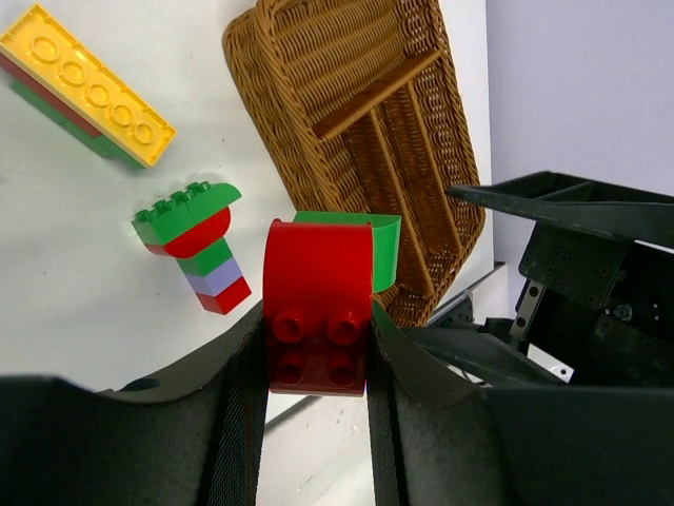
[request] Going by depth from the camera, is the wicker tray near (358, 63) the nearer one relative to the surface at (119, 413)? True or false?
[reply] false
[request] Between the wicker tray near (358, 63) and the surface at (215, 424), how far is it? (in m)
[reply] 0.473 meters
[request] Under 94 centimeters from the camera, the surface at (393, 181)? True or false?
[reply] true
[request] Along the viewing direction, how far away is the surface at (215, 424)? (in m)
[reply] 0.073 meters
